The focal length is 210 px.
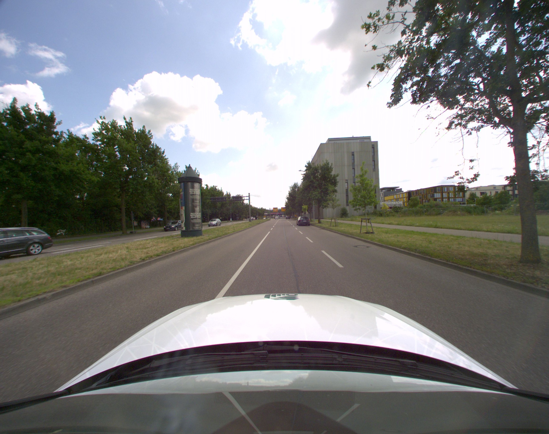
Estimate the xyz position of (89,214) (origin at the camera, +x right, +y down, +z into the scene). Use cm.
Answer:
(-2459, -21, 2682)

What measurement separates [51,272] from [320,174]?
104ft

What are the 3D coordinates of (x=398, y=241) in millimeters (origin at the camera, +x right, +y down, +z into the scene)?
(6155, 1278, 10476)

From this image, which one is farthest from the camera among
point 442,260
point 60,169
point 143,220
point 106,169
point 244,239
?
point 143,220

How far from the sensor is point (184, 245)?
9.54m

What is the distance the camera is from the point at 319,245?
1048cm

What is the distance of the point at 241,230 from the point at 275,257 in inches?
574

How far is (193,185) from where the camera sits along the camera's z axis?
15.1 metres

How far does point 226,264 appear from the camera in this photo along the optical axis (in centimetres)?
651

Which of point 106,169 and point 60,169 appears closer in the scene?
point 60,169

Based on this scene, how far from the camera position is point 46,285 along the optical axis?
4.04 m

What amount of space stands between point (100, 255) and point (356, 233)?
14281 millimetres

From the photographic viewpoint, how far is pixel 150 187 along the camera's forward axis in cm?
2637

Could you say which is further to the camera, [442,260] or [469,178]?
[469,178]

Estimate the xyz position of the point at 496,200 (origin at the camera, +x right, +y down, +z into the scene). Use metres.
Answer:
(67.59, -4.58, 63.71)

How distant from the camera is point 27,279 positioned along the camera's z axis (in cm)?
440

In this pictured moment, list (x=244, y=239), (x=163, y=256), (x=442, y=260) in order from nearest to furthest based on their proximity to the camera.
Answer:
(x=442, y=260) < (x=163, y=256) < (x=244, y=239)

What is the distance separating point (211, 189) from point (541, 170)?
150 feet

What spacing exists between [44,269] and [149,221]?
46543mm

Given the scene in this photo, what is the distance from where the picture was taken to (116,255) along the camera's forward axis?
758cm

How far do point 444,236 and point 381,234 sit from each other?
3338mm

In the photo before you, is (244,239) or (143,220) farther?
(143,220)

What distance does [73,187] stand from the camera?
61.0ft
